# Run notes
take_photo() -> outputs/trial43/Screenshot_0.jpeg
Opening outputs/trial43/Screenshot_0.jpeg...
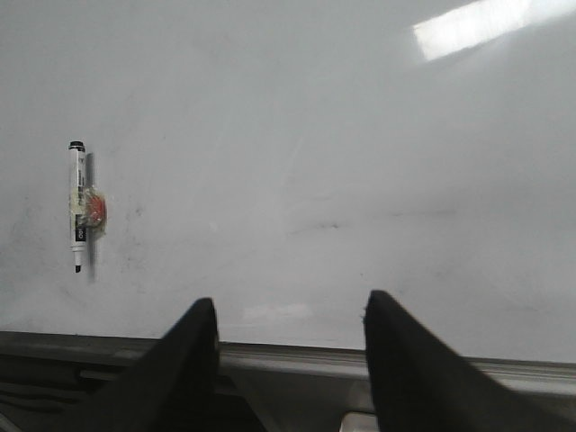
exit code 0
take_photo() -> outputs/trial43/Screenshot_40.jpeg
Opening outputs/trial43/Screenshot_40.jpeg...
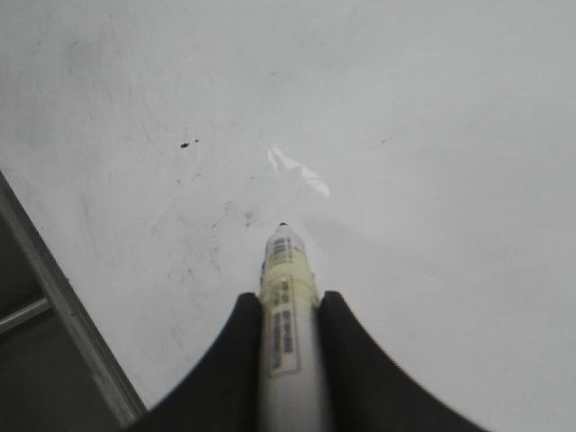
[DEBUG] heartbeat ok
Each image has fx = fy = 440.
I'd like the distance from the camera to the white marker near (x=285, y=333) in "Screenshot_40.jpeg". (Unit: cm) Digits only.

8.3

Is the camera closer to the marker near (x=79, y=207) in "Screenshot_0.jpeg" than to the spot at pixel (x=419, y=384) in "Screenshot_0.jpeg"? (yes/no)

No.

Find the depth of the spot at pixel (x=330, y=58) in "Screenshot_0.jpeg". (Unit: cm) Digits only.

34.6

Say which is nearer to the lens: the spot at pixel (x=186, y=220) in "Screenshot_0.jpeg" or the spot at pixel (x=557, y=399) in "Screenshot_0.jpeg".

spot at pixel (x=557, y=399) in "Screenshot_0.jpeg"

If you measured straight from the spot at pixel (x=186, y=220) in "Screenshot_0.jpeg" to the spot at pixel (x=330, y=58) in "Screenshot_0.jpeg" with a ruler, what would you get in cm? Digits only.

19.3

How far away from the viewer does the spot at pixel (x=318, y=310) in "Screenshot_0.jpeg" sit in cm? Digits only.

33.7

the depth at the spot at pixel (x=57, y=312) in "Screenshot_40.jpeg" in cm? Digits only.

28.9

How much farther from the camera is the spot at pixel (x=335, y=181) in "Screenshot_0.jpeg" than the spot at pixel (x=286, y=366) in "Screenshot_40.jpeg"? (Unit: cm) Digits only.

26.1

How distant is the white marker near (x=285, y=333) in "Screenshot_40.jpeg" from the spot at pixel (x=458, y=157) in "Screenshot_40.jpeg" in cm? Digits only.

12.5

